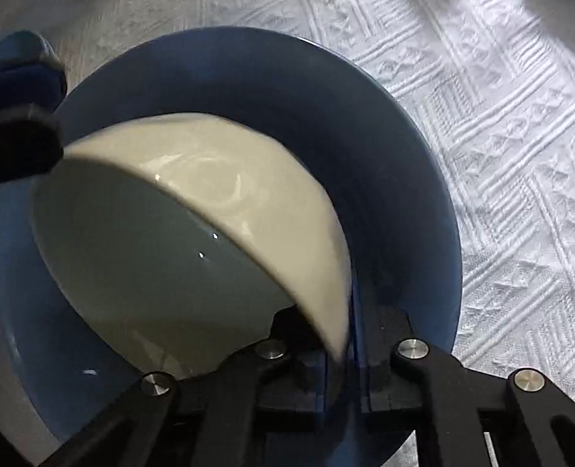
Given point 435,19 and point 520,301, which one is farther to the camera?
point 435,19

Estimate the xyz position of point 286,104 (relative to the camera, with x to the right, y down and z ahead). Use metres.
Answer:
(-0.001, -0.043, 0.122)

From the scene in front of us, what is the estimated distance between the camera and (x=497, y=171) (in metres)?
0.171

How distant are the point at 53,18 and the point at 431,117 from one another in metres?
0.338

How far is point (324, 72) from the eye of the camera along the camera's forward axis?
4.33 inches

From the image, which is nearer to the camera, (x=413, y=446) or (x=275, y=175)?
(x=275, y=175)

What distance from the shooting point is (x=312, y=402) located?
0.072 meters

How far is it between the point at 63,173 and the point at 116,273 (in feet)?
0.160

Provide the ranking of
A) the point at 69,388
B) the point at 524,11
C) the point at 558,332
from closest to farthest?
the point at 69,388, the point at 558,332, the point at 524,11

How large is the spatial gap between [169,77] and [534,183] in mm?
182

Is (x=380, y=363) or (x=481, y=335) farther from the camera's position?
(x=481, y=335)

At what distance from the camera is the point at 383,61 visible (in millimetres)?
194

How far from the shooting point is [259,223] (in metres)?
0.079

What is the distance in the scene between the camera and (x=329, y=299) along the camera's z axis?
0.283 feet

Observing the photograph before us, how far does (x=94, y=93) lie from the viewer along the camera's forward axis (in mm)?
127

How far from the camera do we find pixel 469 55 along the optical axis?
0.184 m

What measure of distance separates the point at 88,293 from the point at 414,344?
0.121m

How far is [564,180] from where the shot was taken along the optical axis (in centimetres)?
16.1

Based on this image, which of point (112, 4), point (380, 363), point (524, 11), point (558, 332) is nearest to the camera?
point (380, 363)

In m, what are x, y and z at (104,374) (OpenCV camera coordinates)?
(-0.079, 0.062, 0.139)

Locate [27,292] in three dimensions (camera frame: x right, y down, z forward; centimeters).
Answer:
(-11.0, 2.9, 13.0)

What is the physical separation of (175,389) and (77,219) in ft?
0.251

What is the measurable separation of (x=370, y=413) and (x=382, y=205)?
0.064 meters
